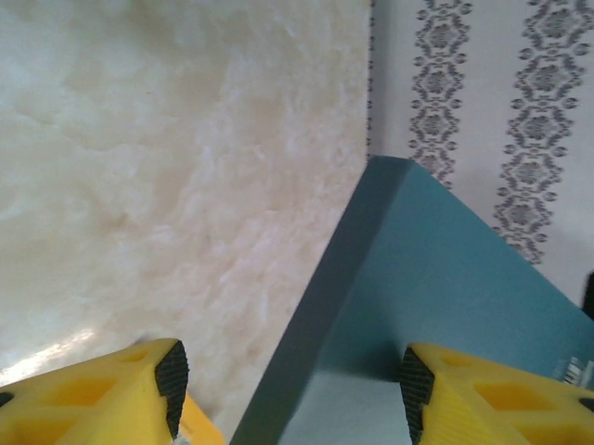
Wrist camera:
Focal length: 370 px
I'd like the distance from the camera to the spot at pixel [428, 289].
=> 9.8 centimeters
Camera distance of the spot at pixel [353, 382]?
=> 8.8 centimeters
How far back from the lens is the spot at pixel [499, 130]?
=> 49.4 centimeters
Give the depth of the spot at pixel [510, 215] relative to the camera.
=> 51.9 centimeters
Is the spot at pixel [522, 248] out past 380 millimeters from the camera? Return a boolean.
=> true
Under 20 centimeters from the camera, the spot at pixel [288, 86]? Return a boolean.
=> false
